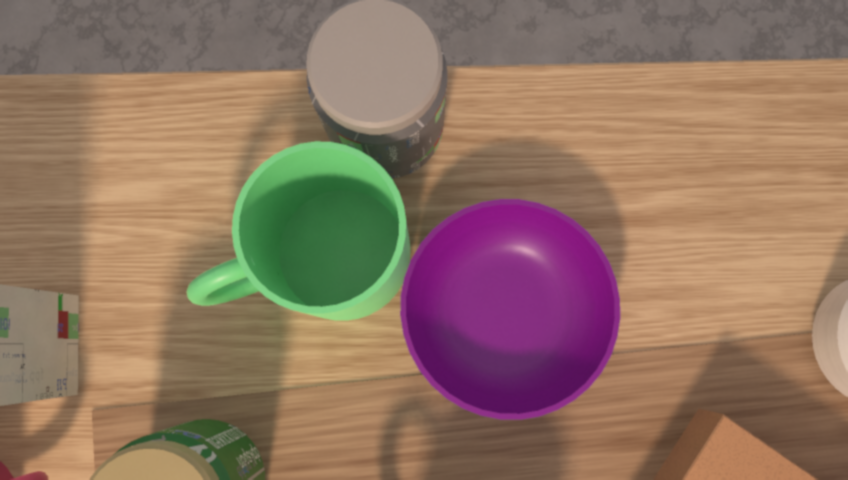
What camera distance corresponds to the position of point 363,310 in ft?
1.29

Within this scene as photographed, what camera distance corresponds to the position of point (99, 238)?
0.45 meters

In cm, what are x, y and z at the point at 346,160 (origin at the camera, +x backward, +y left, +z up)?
(-37.1, 3.7, 3.8)

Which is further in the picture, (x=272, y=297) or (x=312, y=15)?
(x=312, y=15)

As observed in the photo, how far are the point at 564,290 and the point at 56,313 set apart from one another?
0.908 ft

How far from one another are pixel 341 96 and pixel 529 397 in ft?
0.61

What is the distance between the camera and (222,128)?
1.505 feet

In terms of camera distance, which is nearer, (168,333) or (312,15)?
(168,333)

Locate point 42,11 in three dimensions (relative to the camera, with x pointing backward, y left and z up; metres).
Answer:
(-1.307, 0.641, 0.384)

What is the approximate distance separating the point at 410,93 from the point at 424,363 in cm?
14.3

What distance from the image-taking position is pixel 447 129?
0.46m

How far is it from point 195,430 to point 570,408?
201 mm

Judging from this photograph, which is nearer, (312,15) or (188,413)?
(188,413)

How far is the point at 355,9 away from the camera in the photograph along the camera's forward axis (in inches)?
14.08

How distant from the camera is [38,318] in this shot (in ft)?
1.30

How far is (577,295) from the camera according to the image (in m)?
0.43

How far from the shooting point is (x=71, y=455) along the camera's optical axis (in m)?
0.43
